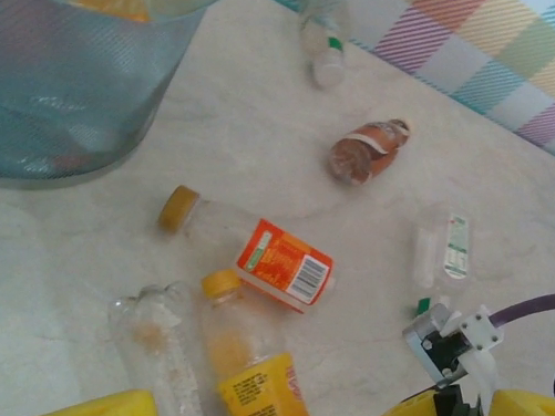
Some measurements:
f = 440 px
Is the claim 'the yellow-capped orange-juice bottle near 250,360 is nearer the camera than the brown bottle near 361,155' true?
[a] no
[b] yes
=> [b] yes
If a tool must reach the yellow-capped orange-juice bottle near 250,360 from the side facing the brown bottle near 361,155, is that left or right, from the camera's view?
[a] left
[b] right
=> [b] right
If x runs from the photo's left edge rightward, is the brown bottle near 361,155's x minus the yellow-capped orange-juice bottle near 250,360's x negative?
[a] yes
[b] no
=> [b] no
